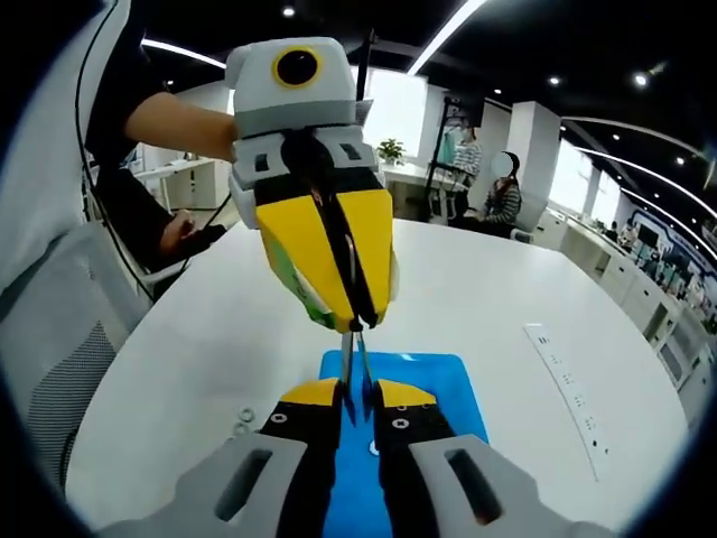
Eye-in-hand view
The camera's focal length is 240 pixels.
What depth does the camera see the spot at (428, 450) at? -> approximately 53 millimetres
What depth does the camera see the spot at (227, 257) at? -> approximately 383 millimetres
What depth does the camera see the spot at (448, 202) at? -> approximately 2130 millimetres
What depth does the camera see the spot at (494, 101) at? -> approximately 3078 millimetres
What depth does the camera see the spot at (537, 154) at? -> approximately 2729 millimetres
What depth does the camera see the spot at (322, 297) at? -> approximately 61 millimetres
